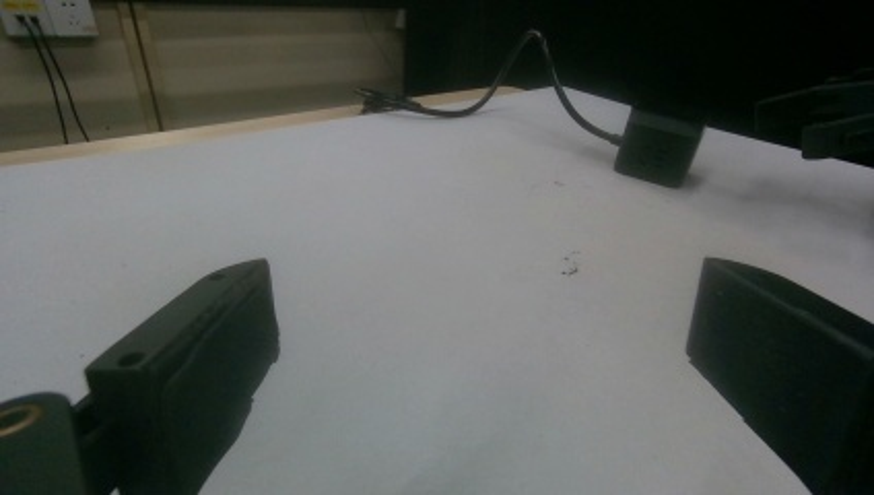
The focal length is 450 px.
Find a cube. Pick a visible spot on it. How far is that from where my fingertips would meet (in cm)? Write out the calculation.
Where the fingertips would meet: at (475, 277), depth ≈ 11.4 cm
Cube: at (660, 143), depth ≈ 37.0 cm
Ahead = object depth - fingertip depth = 37.0 - 11.4 = 25.6 cm
Right of the fingertips ≈ 17.6 cm
Down from the fingertips ≈ -9.4 cm
Straight-line distance = sqrt(ahead^2 + right^2 + down^2) = sqrt(25.6^2 + 17.6^2 + (-9.4)^2) = 32.5 cm
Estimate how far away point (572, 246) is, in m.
0.286
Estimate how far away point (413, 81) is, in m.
1.568
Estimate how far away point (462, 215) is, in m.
0.307
